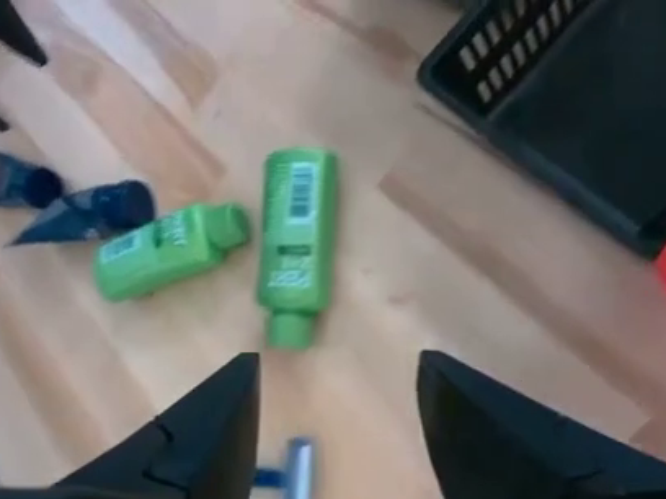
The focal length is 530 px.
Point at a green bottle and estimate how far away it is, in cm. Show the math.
Location: (180, 245)
Opposite edges: (159, 219), (182, 277)
Span in the image = √((182 − 159)² + (277 − 219)²) = 62 px
True span ≈ 3.4 cm
Distance = focal length × true span ÷ span in the image = 530 × 3.4 ÷ 62 = 29.1 cm
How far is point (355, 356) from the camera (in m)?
0.262
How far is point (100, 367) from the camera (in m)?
0.338
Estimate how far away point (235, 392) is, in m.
0.085
